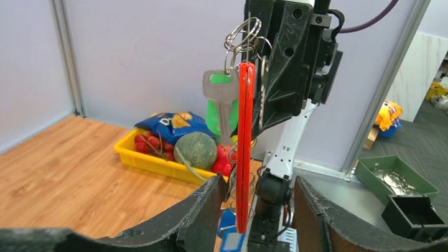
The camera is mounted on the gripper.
Which direction and how far sideways to align the fingertips with the silver key @ column 222, row 93? (Unit: centimeters) Round it. Positive means right.
Answer: -2
How far does the hand need to go straight ahead to be even with the silver key @ column 222, row 93? (Unit: centimeters) Round it.
Answer: 5
